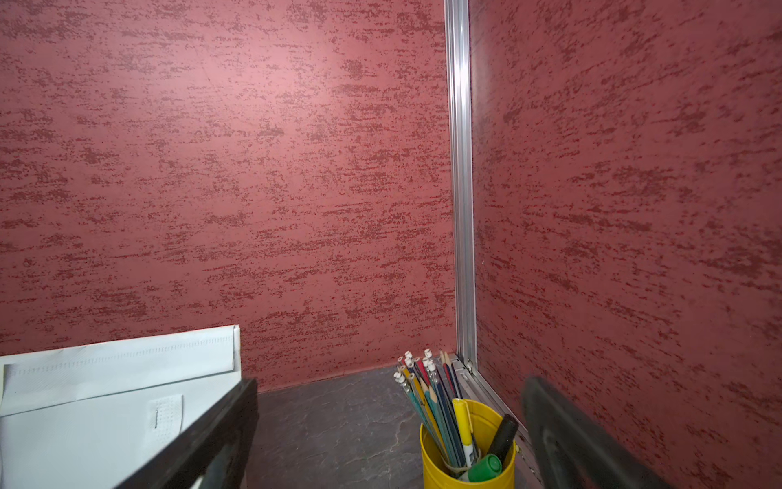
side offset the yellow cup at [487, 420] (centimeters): right 11
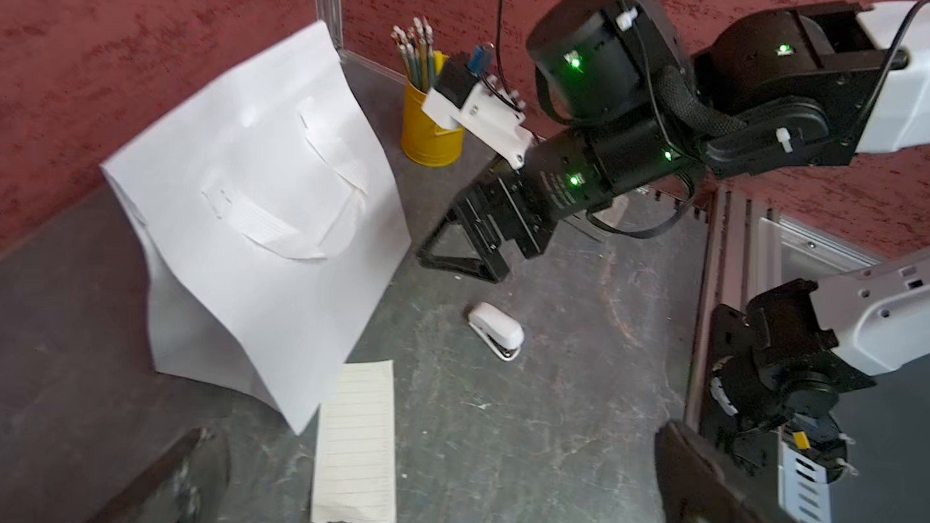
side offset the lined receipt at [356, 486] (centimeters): left 7
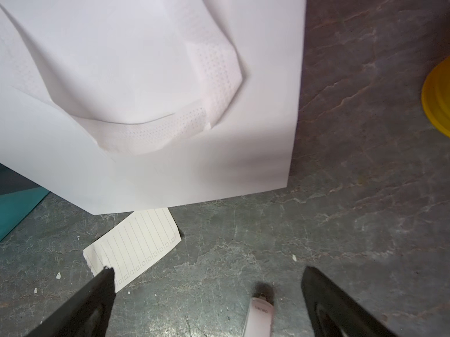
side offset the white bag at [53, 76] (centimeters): left 9
